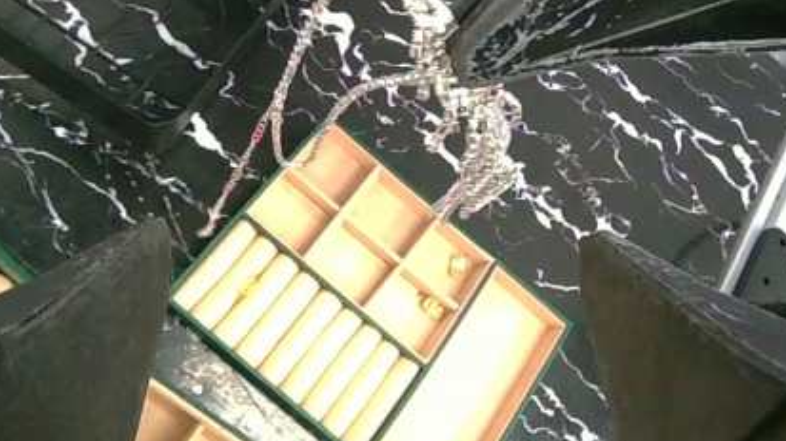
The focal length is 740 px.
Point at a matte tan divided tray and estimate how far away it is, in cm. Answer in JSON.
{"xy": [360, 308], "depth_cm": 44.9}
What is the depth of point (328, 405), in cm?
42.8
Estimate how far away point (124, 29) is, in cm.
48.0
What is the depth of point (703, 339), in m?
0.089
